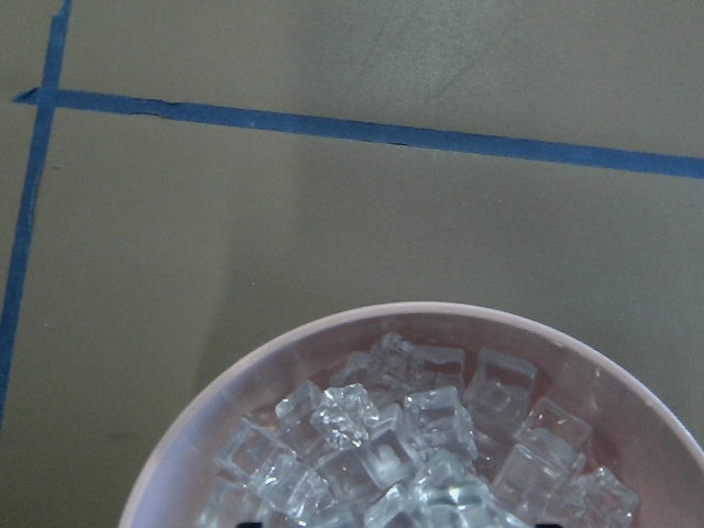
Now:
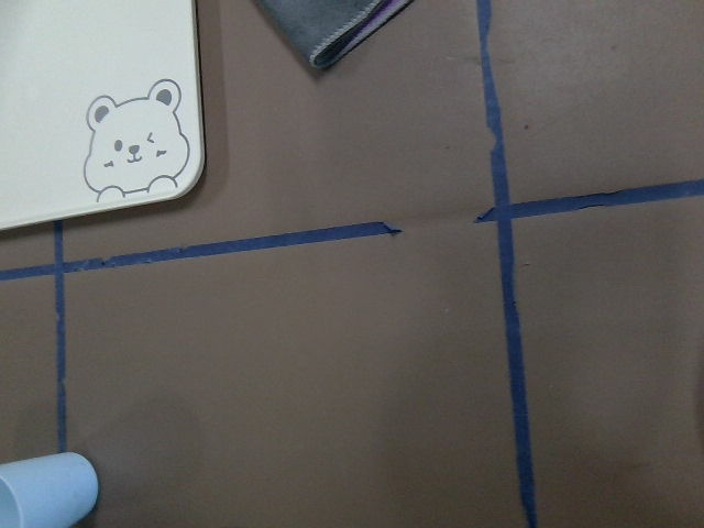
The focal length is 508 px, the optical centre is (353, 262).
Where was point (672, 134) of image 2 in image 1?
[253, 50]
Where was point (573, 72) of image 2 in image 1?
out of view
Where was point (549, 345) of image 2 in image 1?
[57, 272]
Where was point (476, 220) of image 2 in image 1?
[15, 99]
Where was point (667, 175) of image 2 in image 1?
[235, 97]
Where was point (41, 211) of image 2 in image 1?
out of view
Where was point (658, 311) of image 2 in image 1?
[185, 254]
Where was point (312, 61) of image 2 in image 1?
out of view
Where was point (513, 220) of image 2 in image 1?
[56, 109]
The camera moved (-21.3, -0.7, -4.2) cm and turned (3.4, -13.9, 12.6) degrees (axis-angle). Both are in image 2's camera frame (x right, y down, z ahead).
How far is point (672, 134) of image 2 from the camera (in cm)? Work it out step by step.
Same point in image 1: (253, 50)
Lens distortion: small
With the camera's turn undone = (253, 50) rotated by (-3.4, 13.9, -12.6) degrees = (339, 102)
Disparity in x = 339 - 672 = -333 px
Pixels from centre = 339 - 353 = -14 px
Depth = (focal length * move right - pixels from centre * move ahead) / disparity = (508 * (-21.3) - (-14) * (-4.2)) / (-333) = (-10820.4 - 58.8) / (-333) = -10879.2 / (-333) = 32.7 cm
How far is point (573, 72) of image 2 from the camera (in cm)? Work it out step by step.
Same point in image 1: out of view, so can't triangulate
Depth ~ 34.6 cm
